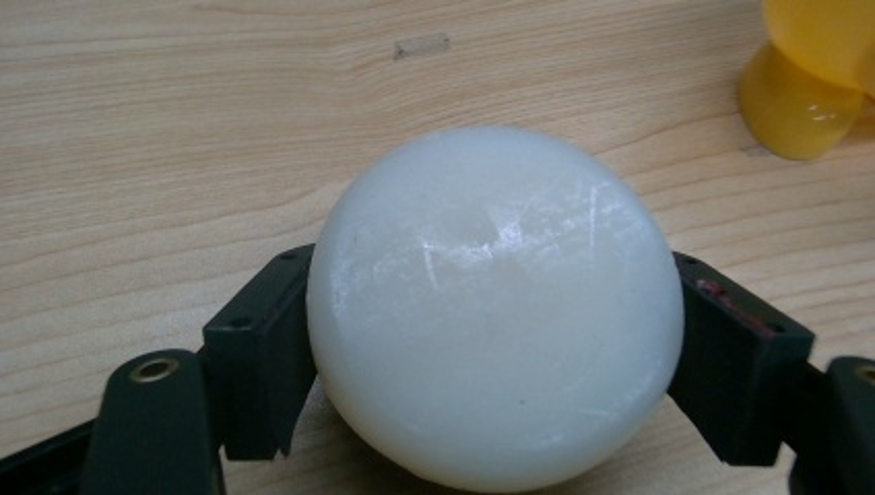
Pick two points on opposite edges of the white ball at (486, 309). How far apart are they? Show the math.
Real size ≈ 6.2 cm
Edge pixels: (308, 309), (682, 309)
Apparent size = 682 - 308 = 374 px
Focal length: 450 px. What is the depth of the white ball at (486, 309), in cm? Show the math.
Depth = focal length × real size / apparent size = 450 × 6.2 / 374 = 7.5 cm
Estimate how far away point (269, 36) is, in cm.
16.5
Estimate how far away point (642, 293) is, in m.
0.073
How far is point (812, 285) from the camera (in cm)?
12.8
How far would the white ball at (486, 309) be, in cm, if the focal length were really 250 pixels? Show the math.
Depth = focal length × real size / apparent size = 250 × 6.2 / 374 = 4.1 cm
